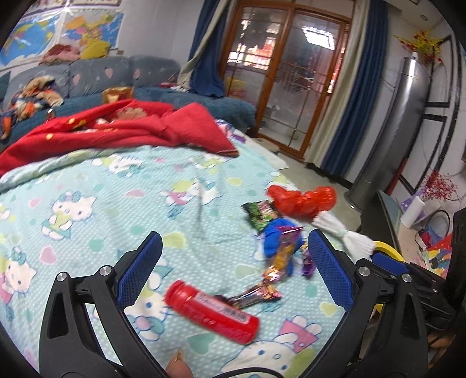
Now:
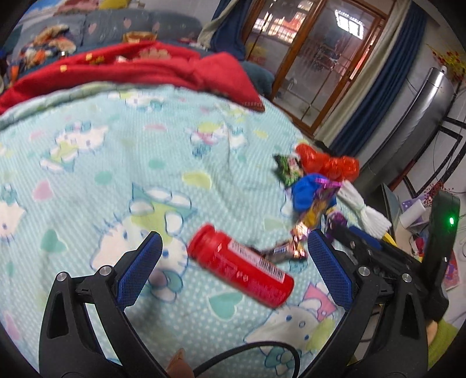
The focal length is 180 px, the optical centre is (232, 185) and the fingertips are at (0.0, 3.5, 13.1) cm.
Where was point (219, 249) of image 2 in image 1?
[187, 300]
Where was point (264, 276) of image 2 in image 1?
[227, 320]
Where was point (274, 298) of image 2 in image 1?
[241, 337]
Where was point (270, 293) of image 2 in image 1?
[236, 334]
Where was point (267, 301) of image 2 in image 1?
[237, 340]
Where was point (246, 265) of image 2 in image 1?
[211, 312]
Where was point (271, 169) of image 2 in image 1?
[243, 217]
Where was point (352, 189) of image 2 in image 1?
[330, 218]
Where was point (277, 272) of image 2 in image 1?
[242, 316]
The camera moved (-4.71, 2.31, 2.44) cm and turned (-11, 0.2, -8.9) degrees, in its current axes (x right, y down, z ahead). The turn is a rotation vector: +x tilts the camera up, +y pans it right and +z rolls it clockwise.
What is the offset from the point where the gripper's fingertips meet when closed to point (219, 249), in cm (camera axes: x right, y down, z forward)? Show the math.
Same point in image 1: (187, 300)
Lens distortion: too large to triangulate
Depth by eye ~ 13.3 cm
Right of the camera ~ -1.0 cm
Down from the camera ~ 5.0 cm
From the fingertips = (right, down, depth) - fingertips = (-1.0, 5.0, 13.3) - (0.0, 3.5, 13.1) = (-1.0, 1.5, 0.2) cm
Would closing now pinch that exact spot? maybe
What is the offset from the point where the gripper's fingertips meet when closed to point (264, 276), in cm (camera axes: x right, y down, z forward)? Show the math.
Same point in image 1: (227, 320)
Lens distortion: too large to triangulate
Depth by eye ~ 12.8 cm
Right of the camera ~ 2.5 cm
Down from the camera ~ 7.3 cm
From the fingertips = (right, down, depth) - fingertips = (2.5, 7.3, 12.8) - (0.0, 3.5, 13.1) = (2.5, 3.8, -0.3) cm
Would closing now pinch that exact spot? no
